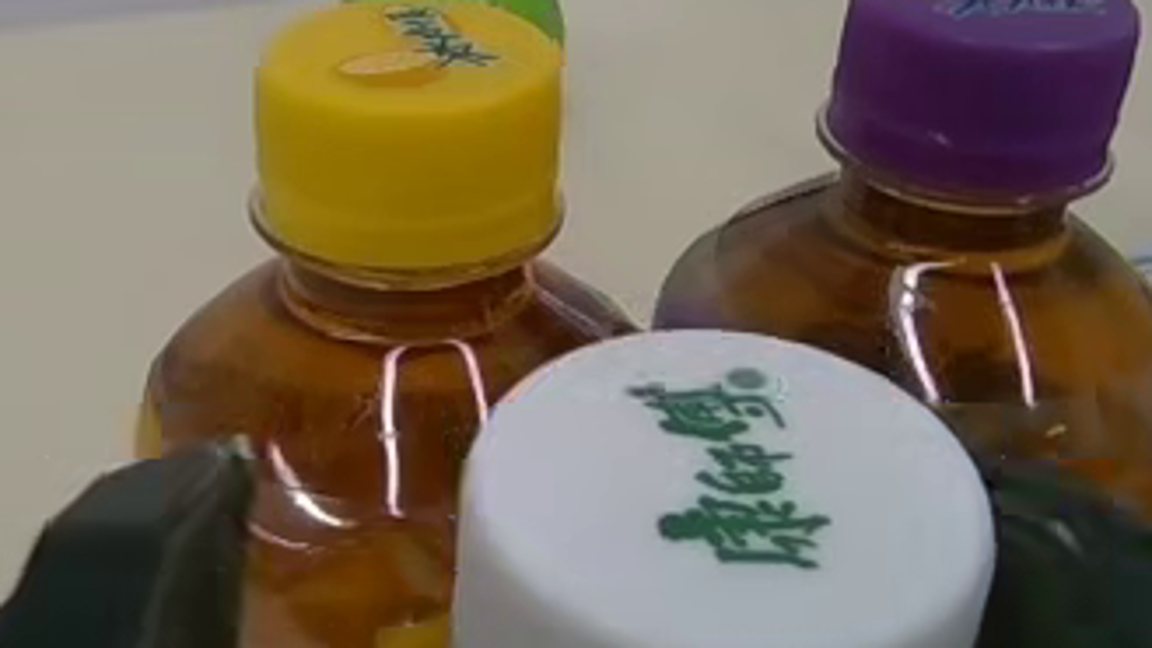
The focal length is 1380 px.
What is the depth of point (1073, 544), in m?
0.082
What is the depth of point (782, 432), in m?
0.087
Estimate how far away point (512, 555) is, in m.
0.077
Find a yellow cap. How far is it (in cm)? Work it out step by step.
Position in the image: (407, 110)
Edge pixels: (257, 134), (558, 134)
Size in pixels = 558 - 257 = 301 px
Real size ≈ 2.8 cm
Depth = focal length × real size / size in pixels = 1380 × 2.8 / 301 = 12.8 cm
